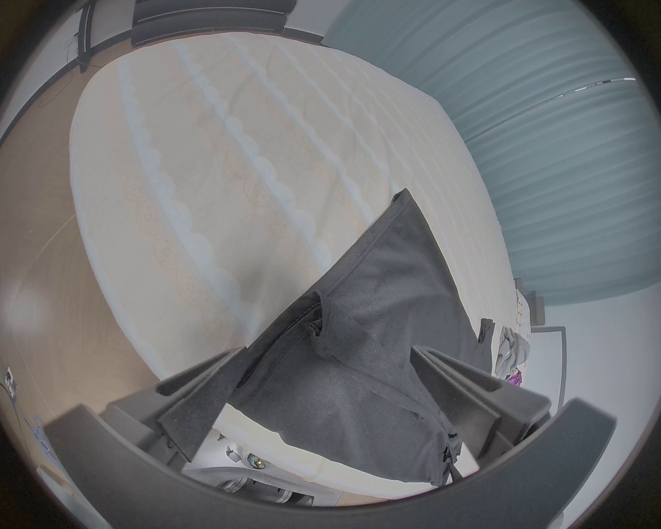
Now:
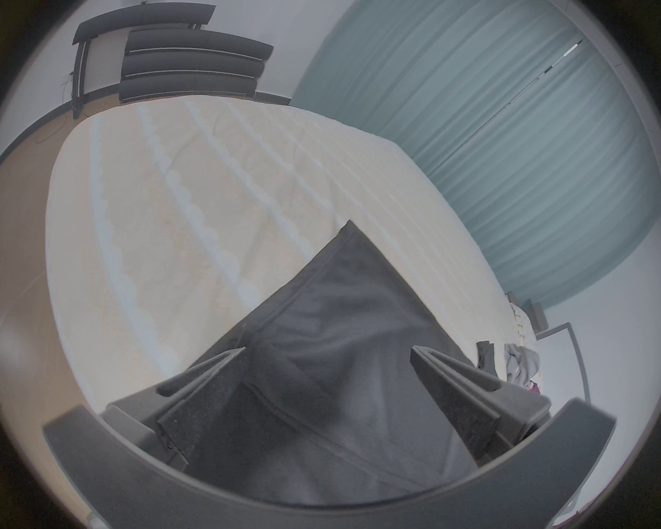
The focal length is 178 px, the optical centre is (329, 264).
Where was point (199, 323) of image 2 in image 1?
[282, 281]
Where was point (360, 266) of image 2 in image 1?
[409, 235]
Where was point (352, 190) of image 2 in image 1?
[403, 154]
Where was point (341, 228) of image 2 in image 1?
[396, 194]
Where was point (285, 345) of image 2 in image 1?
[351, 302]
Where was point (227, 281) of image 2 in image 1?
[304, 241]
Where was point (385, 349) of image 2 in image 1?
[418, 311]
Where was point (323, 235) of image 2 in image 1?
[381, 201]
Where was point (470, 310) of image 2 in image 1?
[482, 288]
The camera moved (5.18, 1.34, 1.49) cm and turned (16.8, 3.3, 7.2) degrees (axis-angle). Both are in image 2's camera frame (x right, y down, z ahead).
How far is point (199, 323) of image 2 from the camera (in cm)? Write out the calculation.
Same point in image 1: (282, 281)
Lens distortion: too large to triangulate
Depth ≈ 10.4 cm
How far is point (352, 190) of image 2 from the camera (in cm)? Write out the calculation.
Same point in image 1: (403, 154)
Lens distortion: too large to triangulate
Depth ≈ 31.0 cm
